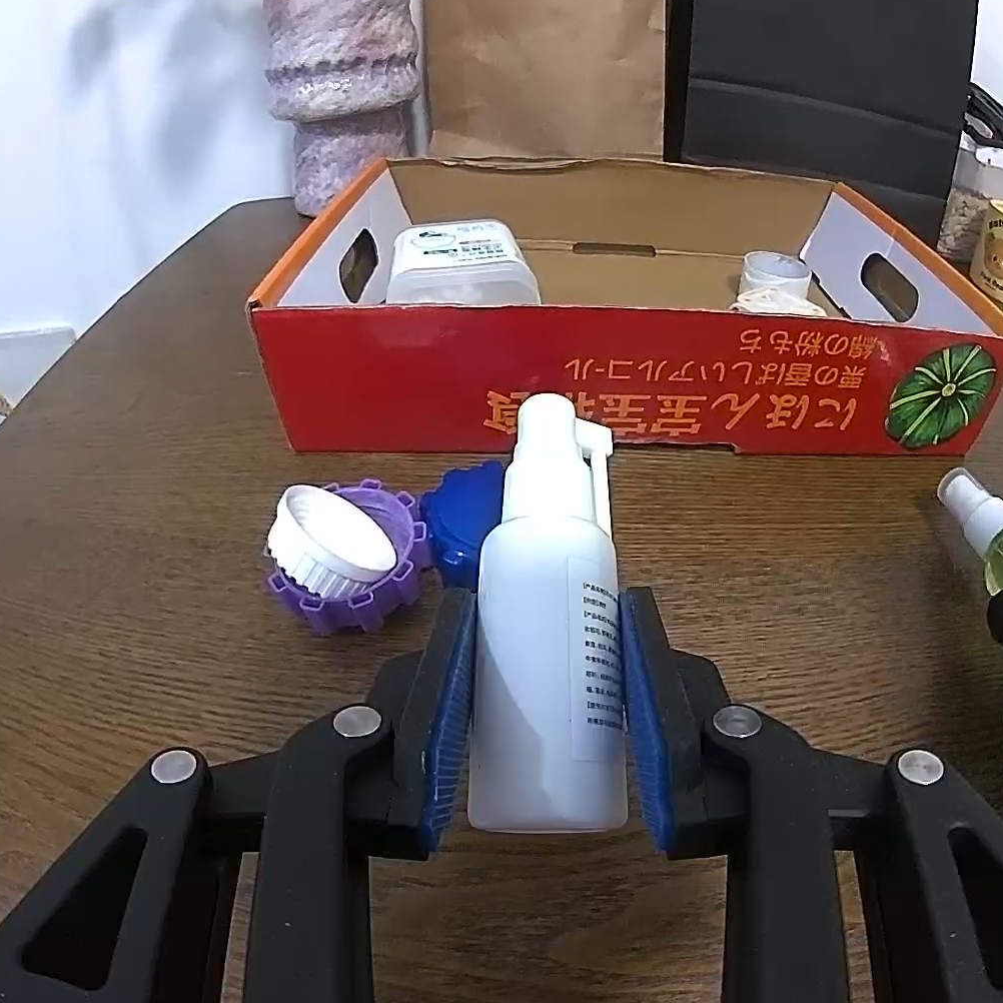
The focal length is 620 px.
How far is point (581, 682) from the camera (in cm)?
9.7
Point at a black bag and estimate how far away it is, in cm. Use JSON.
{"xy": [826, 41], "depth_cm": 36.5}
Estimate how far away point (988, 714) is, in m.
0.152
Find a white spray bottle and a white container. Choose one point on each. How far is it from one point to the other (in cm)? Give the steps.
White spray bottle: at (551, 642), depth ~ 10.1 cm
White container: at (462, 266), depth ~ 25.1 cm
Difference in the image plane ~ 11.4 cm
Depth difference = 25.1 - 10.1 = 15.0 cm
Distance = sqrt(difference in the image plane**2 + depth difference**2) = sqrt(11.4**2 + 15.0**2) = 18.8 cm
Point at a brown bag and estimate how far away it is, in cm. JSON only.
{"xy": [546, 31], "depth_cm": 41.5}
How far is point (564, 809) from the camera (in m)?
0.086
